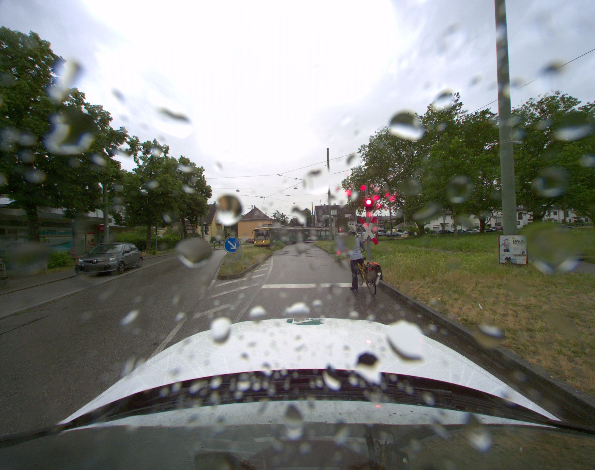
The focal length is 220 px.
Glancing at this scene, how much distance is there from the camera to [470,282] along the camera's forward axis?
5599 millimetres

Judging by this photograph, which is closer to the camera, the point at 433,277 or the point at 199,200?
the point at 433,277

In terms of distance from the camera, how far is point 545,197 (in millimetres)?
36259

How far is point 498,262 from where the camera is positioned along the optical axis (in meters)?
6.67

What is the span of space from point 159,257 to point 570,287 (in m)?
25.2

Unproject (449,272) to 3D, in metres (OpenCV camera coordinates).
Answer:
(4.16, 1.08, 6.27)

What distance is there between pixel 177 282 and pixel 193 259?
0.96m

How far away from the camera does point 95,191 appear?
1558 centimetres

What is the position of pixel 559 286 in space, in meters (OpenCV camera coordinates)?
(5.82, 1.18, 5.01)

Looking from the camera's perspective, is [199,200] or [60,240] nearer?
[60,240]

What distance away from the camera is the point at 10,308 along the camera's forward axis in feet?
18.8

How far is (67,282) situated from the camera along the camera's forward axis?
9.25 meters

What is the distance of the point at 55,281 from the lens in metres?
9.34

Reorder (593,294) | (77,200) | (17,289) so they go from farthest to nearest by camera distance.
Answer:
(77,200) > (17,289) > (593,294)

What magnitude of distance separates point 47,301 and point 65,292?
126 centimetres

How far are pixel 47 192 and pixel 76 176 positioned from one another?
5.29ft

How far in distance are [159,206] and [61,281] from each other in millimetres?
13622

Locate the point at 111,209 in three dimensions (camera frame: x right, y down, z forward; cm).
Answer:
(-1746, -217, 2043)

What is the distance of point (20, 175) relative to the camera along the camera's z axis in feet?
39.9

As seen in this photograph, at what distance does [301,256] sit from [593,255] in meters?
13.3

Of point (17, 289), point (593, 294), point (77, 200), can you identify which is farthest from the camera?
point (77, 200)

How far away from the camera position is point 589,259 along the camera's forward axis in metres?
8.24

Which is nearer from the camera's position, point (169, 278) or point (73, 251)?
point (169, 278)
